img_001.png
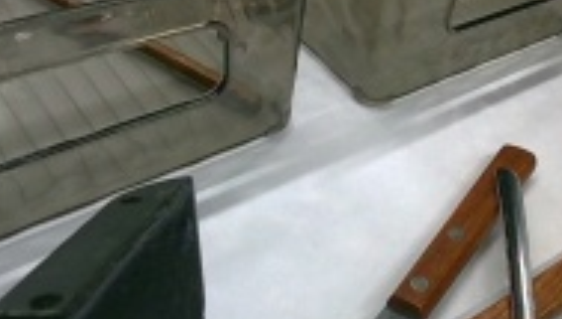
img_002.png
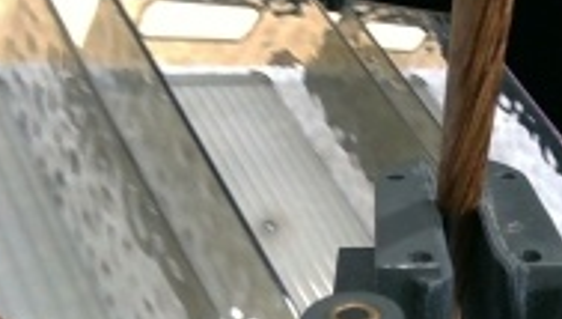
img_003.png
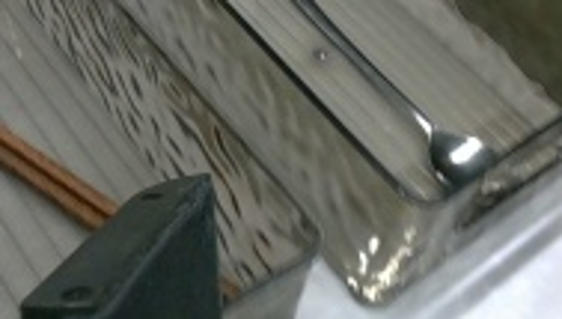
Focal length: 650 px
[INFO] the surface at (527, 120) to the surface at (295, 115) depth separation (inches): 3.9
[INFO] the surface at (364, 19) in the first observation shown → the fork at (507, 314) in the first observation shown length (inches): 5.0
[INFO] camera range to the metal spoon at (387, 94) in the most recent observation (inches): 13.2
